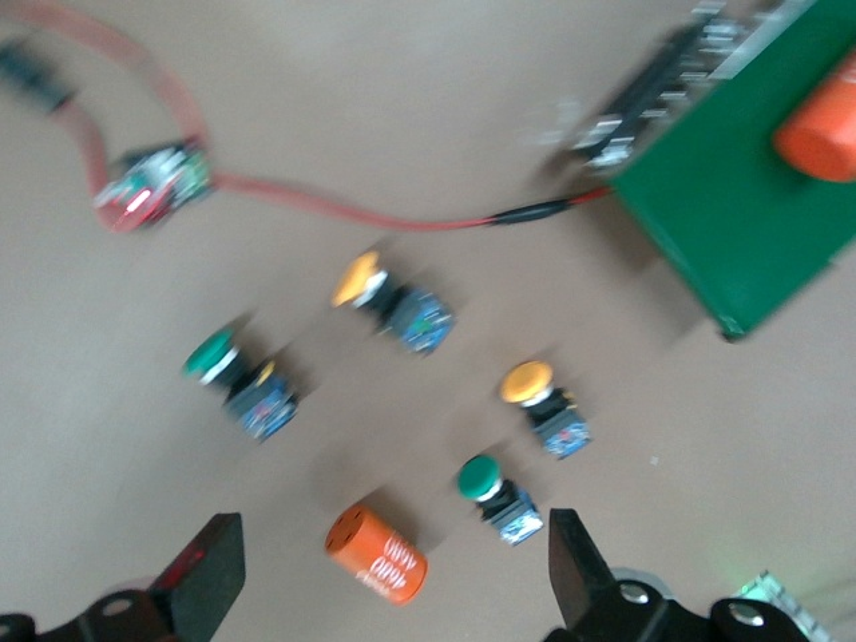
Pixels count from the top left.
**Question:** Is the orange cylinder at pixel [364, 545]'s pixel column index in the image lower than the yellow-capped button at pixel [530, 377]'s?
**Answer:** yes

**Question:** In top-left-origin pixel coordinates, would checking whether the y of the yellow-capped button at pixel [530, 377] is below the y of the orange cylinder at pixel [364, 545] numerically return true?
**Answer:** yes

